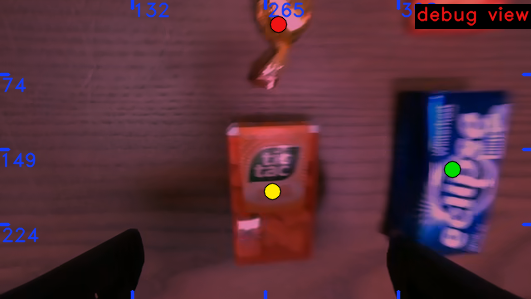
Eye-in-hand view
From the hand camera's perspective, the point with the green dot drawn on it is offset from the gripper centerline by 19 millimeters up.
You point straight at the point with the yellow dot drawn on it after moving 4 millimeters to the right and 13 millimeters up.
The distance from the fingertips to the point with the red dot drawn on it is 83 millimeters.
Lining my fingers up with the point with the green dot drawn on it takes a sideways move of 77 millimeters to the right.
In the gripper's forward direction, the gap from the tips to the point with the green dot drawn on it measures 29 millimeters.
